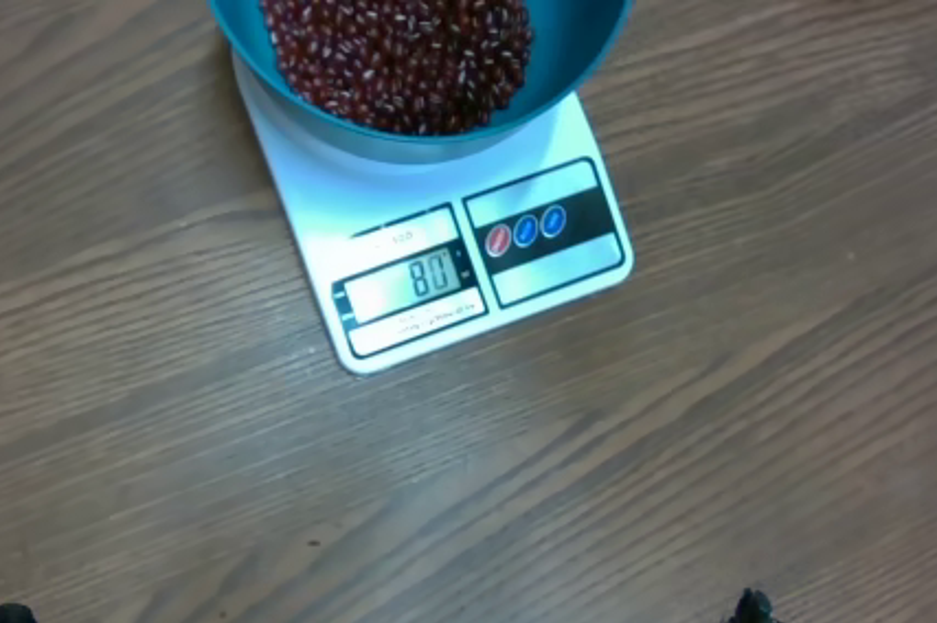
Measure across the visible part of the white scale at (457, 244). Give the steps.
Physical span ≈ 15.2 cm
Edge pixels: (290, 221), (585, 114)
Span in the image = √((585 − 290)² + (221 − 114)²) = 314 px
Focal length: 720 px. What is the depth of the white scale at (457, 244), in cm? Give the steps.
Depth = focal length × physical span ÷ span in the image = 720 × 15.2 ÷ 314 = 34.9 cm
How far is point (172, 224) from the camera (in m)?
0.347
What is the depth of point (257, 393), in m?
0.342
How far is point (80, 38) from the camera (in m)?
0.352
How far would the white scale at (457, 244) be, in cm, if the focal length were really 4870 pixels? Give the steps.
Depth = focal length × physical span ÷ span in the image = 4870 × 15.2 ÷ 314 = 235.7 cm
